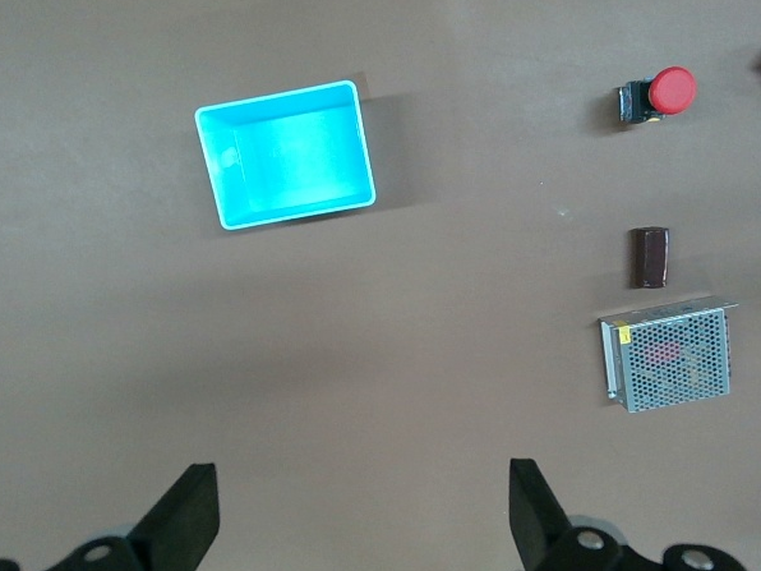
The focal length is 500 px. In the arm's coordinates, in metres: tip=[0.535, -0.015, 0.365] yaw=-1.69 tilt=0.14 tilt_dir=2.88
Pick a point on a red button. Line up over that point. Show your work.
Red button: pixel (672, 91)
Spot straight below the gripper: (394, 264)
Offset right in the image ≈ 0.245 m
Offset up in the image ≈ 0.159 m
Image right, in the arm's axes = (cos(yaw), sin(yaw)) = (cos(-1.69), sin(-1.69)) = (-0.119, -0.993)
Image up, in the arm's axes = (-sin(yaw), cos(yaw)) = (0.993, -0.119)
Move = offset right * image right + offset up * image up = 0.245 * (-0.119, -0.993) + 0.159 * (0.993, -0.119) = (0.129, -0.262) m
New position = tip + move = (0.535, -0.015) + (0.129, -0.262) = (0.664, -0.277) m
Length of the move = sqrt(0.129^2 + (-0.262)^2) = 0.292 m
Lined up before the move (within 0.02 m)? 0.292 >= 0.02, so no
